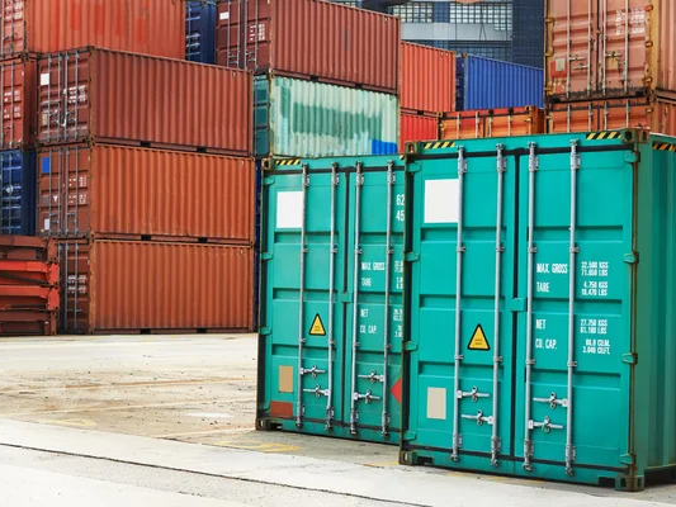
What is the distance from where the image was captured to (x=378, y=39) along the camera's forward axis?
130 feet

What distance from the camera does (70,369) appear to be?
2139 cm

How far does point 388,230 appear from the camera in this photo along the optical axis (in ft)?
40.9

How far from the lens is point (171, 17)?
38.3 m

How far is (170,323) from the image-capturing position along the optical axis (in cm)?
3588

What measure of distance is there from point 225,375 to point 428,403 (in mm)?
9972

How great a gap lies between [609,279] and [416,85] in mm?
33386

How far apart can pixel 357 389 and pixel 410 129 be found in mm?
30356

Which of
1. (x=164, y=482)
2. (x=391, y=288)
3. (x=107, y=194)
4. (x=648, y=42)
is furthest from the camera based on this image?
(x=107, y=194)

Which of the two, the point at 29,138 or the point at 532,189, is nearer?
the point at 532,189

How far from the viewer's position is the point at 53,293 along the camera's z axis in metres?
33.4

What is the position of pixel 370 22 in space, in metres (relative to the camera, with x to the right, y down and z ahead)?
(0.98, -6.86, 39.52)

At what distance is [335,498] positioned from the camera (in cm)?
959

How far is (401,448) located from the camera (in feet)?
37.7

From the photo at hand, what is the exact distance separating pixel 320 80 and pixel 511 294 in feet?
91.6

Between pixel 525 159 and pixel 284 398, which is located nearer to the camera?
pixel 525 159

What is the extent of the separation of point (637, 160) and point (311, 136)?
91.7 feet

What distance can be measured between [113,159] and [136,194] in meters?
1.13

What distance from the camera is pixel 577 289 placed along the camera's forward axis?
10.4 m

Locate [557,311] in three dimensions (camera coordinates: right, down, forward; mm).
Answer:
(1733, 456, 10518)

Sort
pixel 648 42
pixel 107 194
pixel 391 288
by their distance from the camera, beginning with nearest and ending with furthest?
pixel 391 288, pixel 648 42, pixel 107 194

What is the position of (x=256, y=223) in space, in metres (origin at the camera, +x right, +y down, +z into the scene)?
(-2.32, -0.85, 38.15)
